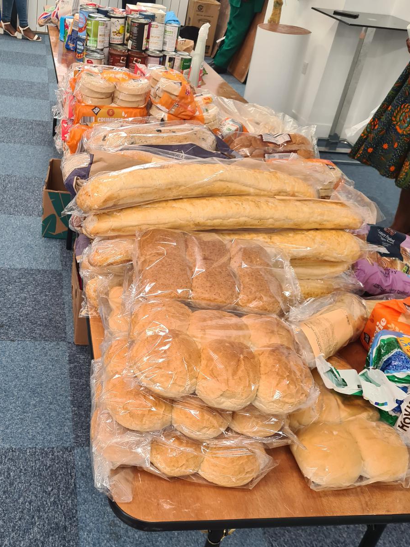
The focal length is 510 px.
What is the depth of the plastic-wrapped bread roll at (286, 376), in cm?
75.3
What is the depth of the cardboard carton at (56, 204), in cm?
249.0
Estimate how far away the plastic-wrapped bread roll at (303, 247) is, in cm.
109.7
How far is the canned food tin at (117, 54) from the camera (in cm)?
256.2
